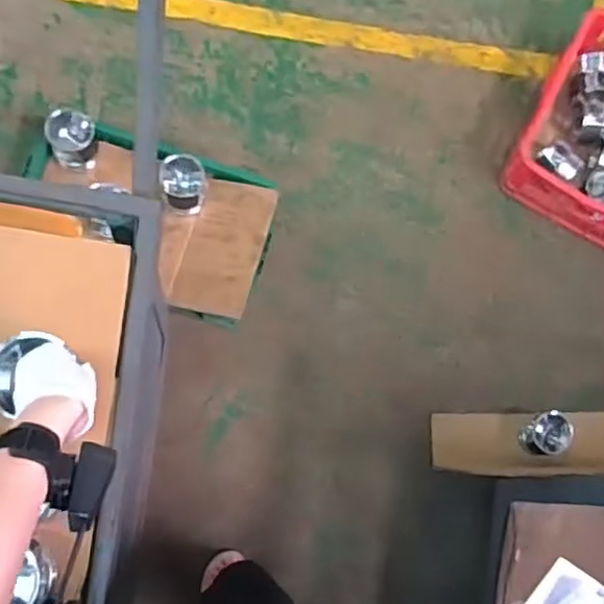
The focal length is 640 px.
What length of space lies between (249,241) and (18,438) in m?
0.956

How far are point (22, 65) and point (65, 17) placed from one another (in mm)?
141

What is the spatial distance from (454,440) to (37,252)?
0.981 meters

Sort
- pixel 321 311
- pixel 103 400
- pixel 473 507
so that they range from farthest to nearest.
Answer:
pixel 321 311 > pixel 473 507 > pixel 103 400

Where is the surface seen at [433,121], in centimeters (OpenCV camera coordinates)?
(31.3, -40.9, 164.6)

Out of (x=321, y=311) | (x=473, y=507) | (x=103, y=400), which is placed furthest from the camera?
(x=321, y=311)

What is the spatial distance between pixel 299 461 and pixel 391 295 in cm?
45.1

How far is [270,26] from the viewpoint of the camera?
1.673 m

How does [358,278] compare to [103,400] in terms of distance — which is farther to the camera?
[358,278]

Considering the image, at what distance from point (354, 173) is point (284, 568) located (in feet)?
3.037

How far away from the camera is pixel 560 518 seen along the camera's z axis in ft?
4.083

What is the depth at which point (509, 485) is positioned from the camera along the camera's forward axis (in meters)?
1.147

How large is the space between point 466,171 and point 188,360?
79.1 cm

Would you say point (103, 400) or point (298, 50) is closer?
point (103, 400)

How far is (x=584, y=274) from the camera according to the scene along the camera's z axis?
1.573 metres

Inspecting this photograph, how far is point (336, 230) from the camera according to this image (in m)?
1.574

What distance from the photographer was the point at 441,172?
1.622m

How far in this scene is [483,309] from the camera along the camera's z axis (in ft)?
5.086

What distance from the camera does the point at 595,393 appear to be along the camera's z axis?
1559 millimetres

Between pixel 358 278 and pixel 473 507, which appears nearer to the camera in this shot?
pixel 473 507

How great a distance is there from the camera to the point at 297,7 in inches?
66.64

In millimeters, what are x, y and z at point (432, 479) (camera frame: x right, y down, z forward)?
(294, 401, 1394)

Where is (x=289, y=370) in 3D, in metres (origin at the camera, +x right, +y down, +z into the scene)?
(-0.028, 0.165, 1.470)
